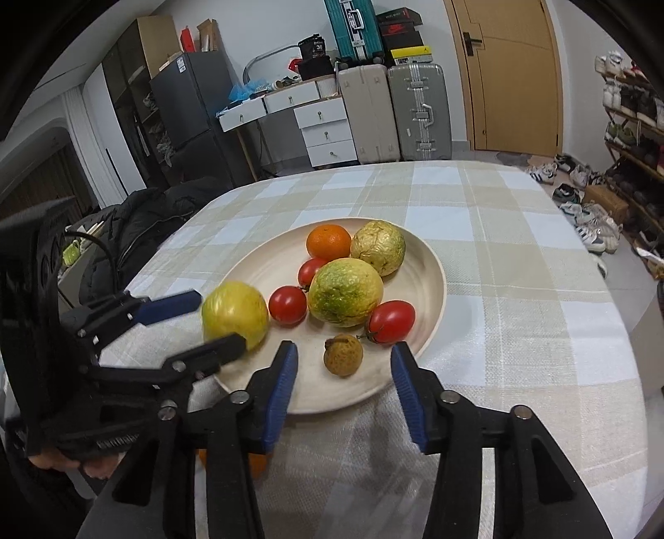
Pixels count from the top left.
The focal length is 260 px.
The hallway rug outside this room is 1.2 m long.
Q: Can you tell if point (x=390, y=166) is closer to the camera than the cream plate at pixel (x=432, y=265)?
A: Nope
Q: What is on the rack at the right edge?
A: The rack at the right edge holds shoes.
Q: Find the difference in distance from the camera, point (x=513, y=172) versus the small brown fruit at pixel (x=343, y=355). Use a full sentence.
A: The extra depth of point (x=513, y=172) over the small brown fruit at pixel (x=343, y=355) is 19.4 centimetres.
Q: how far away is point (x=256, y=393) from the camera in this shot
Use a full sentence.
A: Point (x=256, y=393) sits 8.0 centimetres from the camera.
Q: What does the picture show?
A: A plate of assorted fruit and small tomatoes sits on a checked tablecloth in front of a black gripper with blue tips.
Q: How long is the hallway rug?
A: The hallway rug is 1.2 m long.
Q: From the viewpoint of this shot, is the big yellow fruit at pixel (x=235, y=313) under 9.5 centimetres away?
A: Nope
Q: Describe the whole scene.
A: A round table with a pale checked cloth holds a plate of yellow, orange, red and brown produce, with black gripper jaws reaching in from the front. Behind it are suitcases, white drawers, a dark fridge and a wooden door. Shoes fill a rack and part of the floor on the right.
